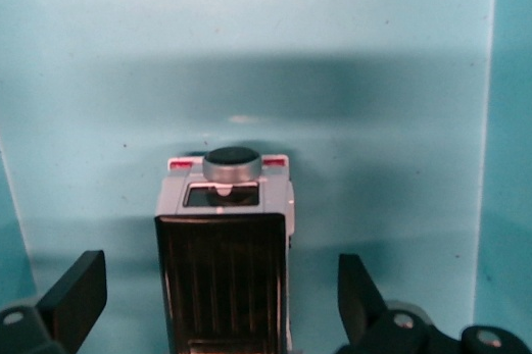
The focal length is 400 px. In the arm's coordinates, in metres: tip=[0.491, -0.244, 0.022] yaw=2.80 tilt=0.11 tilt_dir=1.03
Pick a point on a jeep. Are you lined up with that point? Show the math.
Jeep: pixel (222, 302)
Where the gripper would land: (225, 263)
Error right in the image ~ 0.002 m
Error up in the image ~ 0.002 m
Image right, in the arm's axes = (cos(yaw), sin(yaw)) = (cos(2.80), sin(2.80)) = (-0.942, 0.335)
Image up, in the arm's axes = (-sin(yaw), cos(yaw)) = (-0.335, -0.942)
Move = error right * image right + error up * image up = 0.002 * (-0.942, 0.335) + 0.002 * (-0.335, -0.942) = (-0.003, -0.001) m
Target = tip + move = (0.491, -0.244) + (-0.003, -0.001) = (0.488, -0.245) m
Distance to move = sqrt((-0.003)**2 + (-0.001)**2) = 0.003 m
Lined up (within 0.02 m)? 0.003 < 0.02, so yes
